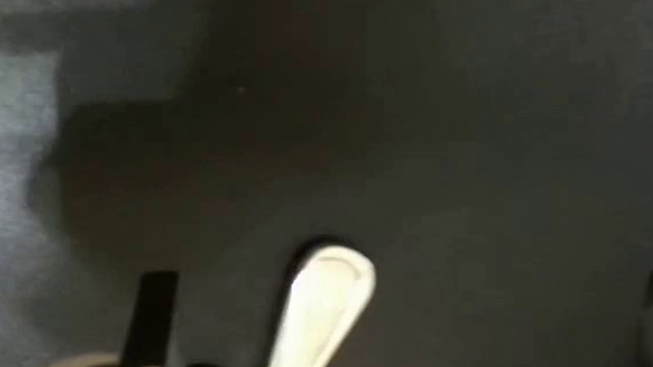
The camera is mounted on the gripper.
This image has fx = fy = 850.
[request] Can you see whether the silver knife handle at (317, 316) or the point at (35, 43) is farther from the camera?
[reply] The silver knife handle at (317, 316) is further away.
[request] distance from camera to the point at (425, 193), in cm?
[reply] Approximately 24.0 cm.
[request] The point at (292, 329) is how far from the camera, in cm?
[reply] It's 23.7 cm away.
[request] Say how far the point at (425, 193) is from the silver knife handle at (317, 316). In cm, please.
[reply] Straight line: 4.6 cm.
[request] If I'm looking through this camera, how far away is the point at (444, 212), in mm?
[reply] Depth: 243 mm.
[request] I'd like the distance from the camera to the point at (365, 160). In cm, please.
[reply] Roughly 23.2 cm.
